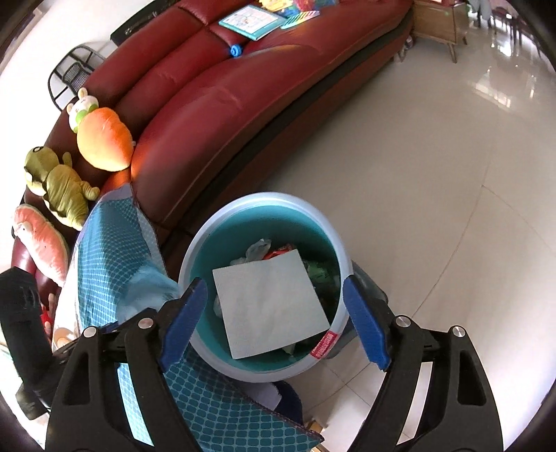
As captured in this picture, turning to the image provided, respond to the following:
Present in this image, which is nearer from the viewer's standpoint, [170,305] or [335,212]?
[170,305]

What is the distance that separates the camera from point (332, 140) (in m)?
0.82

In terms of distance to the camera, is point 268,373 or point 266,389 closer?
point 268,373

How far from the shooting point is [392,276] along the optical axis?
53.4 cm

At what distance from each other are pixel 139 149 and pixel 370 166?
85.0cm

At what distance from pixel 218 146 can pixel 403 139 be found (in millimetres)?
686

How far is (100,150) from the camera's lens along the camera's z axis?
0.61m

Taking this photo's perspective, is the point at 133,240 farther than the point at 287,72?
No

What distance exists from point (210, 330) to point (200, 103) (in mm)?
579

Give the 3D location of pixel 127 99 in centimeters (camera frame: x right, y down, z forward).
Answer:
(-67.7, -57.1, 68.1)

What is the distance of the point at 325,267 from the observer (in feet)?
1.08

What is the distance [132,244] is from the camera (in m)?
0.38

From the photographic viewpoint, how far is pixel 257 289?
290mm

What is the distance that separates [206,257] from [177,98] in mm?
751

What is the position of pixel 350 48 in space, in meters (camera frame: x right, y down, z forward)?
(0.283, -0.655, 0.555)

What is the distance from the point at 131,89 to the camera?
68.3 centimetres

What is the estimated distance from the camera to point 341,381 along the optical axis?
1.543ft
